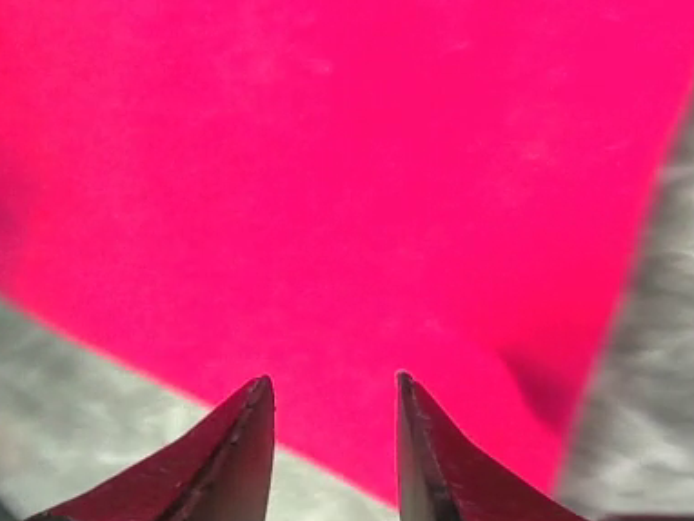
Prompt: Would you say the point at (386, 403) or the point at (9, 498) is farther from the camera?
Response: the point at (9, 498)

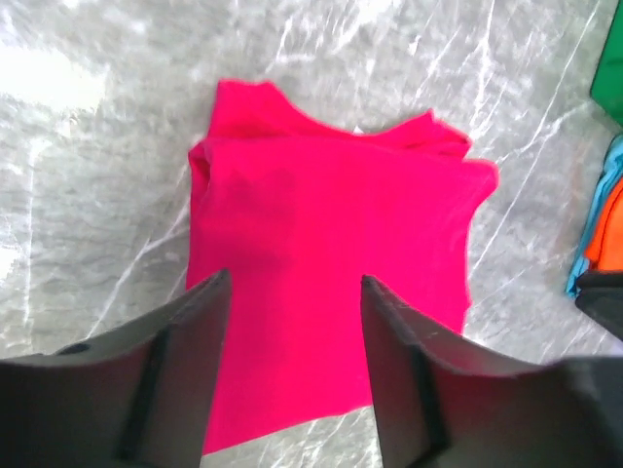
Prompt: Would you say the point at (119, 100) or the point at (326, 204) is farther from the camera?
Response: the point at (326, 204)

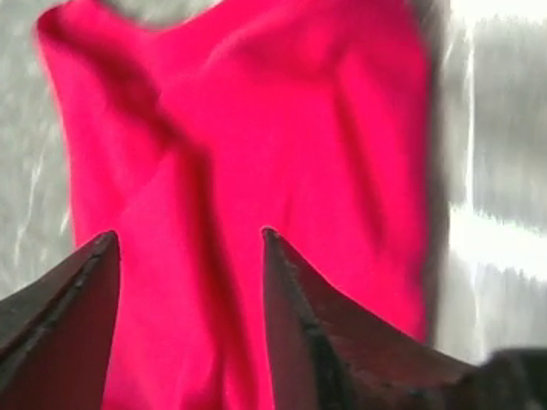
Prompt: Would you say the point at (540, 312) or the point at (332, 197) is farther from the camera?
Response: the point at (332, 197)

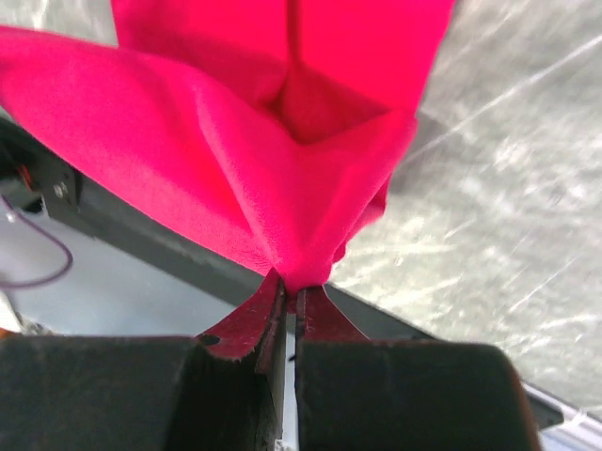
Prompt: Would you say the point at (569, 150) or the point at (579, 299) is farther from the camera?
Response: the point at (579, 299)

